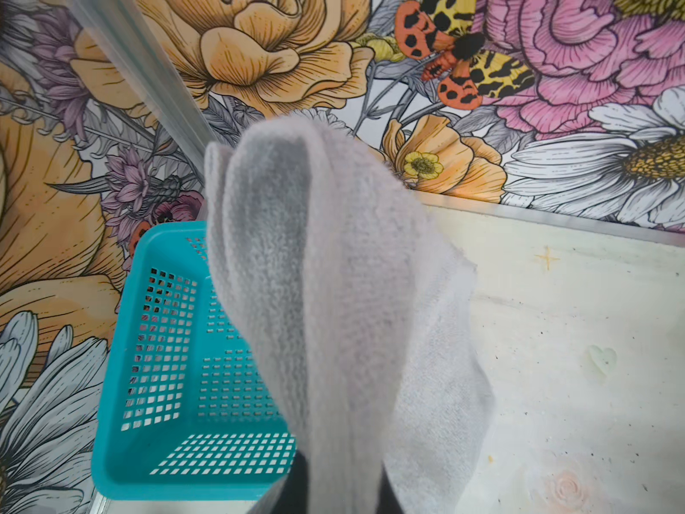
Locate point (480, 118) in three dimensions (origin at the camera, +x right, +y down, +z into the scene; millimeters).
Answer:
(164, -155, 343)

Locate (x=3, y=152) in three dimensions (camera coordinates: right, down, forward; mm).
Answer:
(-287, -83, 234)

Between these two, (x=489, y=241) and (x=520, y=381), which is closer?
(x=520, y=381)

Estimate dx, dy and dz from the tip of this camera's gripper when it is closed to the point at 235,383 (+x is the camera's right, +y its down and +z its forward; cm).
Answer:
(-14.2, 11.1, 29.6)

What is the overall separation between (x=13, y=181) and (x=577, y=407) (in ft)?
2.111

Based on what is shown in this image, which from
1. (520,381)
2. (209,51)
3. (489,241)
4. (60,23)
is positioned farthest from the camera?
(489,241)

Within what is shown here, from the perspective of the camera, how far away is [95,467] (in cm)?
27.5

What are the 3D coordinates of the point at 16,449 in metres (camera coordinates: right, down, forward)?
(-0.332, 0.182, 0.291)

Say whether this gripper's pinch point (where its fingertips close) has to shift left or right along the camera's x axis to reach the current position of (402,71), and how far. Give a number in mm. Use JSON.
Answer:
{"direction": "right", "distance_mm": 68}

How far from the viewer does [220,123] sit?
44.3cm

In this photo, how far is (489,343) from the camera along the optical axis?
399mm

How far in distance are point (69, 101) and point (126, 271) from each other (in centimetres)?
19.7

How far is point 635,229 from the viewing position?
1.489ft

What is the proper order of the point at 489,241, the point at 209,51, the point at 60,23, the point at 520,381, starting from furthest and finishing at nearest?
the point at 489,241, the point at 520,381, the point at 209,51, the point at 60,23

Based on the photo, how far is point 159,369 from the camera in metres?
0.349

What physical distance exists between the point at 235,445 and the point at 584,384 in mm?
438

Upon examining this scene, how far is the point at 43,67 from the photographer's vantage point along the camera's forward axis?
249 mm

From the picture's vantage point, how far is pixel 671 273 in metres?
0.419

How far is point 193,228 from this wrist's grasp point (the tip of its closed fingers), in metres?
0.321

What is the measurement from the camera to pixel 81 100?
0.287 m

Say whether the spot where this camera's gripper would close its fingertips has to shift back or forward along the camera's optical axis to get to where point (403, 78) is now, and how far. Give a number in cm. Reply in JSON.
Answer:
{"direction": "forward", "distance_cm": 22.1}

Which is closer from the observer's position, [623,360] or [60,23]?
[60,23]

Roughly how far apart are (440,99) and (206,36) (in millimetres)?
273

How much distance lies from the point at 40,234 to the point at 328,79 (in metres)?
0.335

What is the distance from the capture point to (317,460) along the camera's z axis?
0.224ft

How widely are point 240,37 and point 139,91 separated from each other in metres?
0.151
